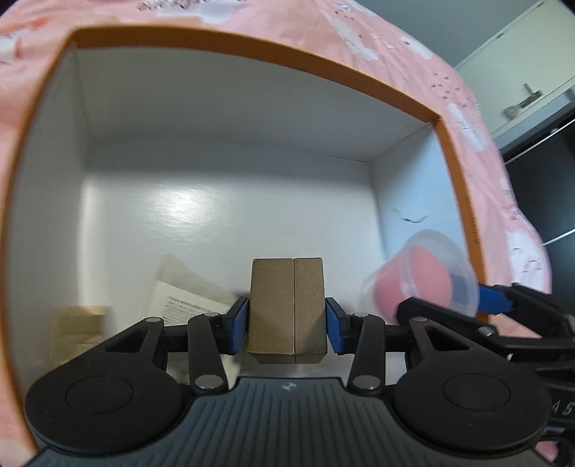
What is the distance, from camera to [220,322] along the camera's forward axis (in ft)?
0.34

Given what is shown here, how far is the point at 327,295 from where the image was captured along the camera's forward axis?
0.24 meters

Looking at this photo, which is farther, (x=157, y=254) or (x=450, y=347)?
(x=157, y=254)

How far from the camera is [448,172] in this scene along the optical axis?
20.9 centimetres

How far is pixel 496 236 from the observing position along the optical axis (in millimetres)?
297

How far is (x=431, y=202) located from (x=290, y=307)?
0.586 ft

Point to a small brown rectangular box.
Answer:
(287,309)

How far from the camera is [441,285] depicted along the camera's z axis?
139 millimetres

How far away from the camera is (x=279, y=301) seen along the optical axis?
13.7 centimetres

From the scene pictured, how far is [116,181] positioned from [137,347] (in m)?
0.15

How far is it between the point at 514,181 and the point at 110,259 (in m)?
2.34

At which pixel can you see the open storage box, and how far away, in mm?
(230,172), 220 mm

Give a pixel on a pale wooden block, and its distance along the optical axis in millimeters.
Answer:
[82, 323], 100 millimeters

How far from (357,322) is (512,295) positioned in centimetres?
12.7

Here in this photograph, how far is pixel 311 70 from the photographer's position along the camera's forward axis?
5.88 inches

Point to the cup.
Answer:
[424, 276]

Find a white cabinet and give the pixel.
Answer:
(521,72)

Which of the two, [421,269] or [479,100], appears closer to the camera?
[421,269]

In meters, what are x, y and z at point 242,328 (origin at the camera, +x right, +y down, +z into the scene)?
(-0.022, 0.041, 0.119)

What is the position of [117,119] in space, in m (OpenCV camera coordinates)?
(-0.128, -0.090, 0.155)

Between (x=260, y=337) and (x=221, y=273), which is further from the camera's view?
(x=221, y=273)

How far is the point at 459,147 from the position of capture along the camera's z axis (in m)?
0.58

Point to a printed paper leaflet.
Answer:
(190, 301)
